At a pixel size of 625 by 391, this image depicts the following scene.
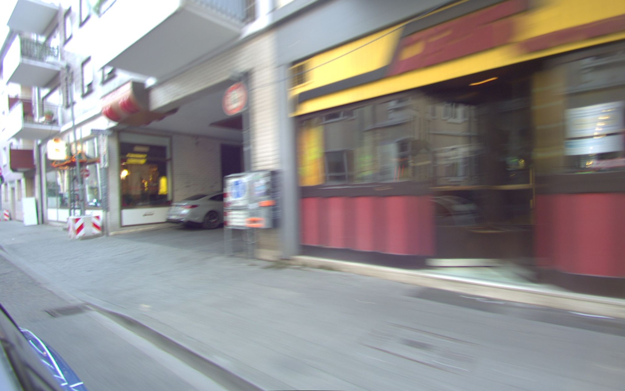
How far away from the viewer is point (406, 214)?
461cm

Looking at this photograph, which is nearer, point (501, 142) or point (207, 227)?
point (501, 142)

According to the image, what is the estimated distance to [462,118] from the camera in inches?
220

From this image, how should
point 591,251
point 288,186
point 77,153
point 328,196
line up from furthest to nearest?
point 77,153 > point 288,186 > point 328,196 > point 591,251

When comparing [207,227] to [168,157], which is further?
[168,157]

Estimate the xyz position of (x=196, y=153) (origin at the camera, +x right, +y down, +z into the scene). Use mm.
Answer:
(-4933, -1773, 14453)

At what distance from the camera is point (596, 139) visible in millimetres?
3320

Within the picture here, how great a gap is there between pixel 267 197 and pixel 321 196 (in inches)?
38.6

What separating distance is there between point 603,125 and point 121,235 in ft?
42.7

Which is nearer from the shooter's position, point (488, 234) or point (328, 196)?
point (488, 234)

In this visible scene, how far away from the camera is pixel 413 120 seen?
453 cm

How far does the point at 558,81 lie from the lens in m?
3.57

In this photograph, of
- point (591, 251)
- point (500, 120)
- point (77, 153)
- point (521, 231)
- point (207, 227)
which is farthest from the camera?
point (77, 153)

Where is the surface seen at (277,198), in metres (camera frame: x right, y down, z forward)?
(-0.56, 0.07, 6.01)

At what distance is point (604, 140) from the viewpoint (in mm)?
3272

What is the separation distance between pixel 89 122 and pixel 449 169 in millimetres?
13052

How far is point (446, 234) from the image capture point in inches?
182

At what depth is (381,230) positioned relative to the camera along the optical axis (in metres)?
4.86

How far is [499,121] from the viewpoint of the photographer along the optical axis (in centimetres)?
450

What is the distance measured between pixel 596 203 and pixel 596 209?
2.4 inches

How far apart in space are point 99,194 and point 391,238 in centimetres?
1238

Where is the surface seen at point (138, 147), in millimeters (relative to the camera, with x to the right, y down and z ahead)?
(-6739, -1813, 12973)

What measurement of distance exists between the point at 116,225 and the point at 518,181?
12420 millimetres
